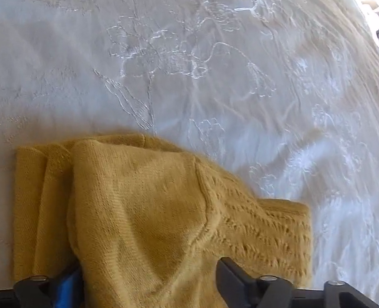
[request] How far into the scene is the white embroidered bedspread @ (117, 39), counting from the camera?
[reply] 20.8 cm.
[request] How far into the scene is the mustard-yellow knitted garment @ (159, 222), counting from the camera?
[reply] 15.4 cm.
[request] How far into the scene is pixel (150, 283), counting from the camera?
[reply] 13.7 cm.
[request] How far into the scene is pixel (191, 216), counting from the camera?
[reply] 16.3 cm.
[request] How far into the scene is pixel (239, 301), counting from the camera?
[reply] 10.5 cm.
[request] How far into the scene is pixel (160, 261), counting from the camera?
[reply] 14.5 cm.
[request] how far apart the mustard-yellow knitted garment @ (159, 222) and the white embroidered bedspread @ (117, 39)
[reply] 13.5 cm.
